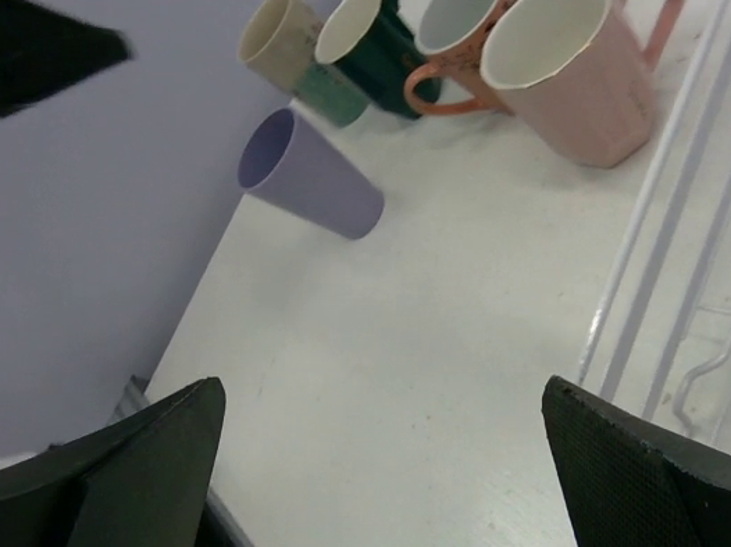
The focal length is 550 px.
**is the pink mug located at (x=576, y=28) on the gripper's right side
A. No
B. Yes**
B.

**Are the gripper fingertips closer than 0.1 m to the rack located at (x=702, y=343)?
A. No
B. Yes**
A.

